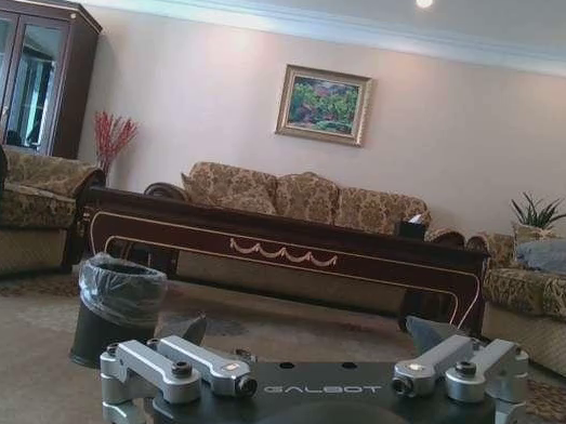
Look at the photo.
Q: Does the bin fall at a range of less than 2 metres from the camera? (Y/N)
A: Y
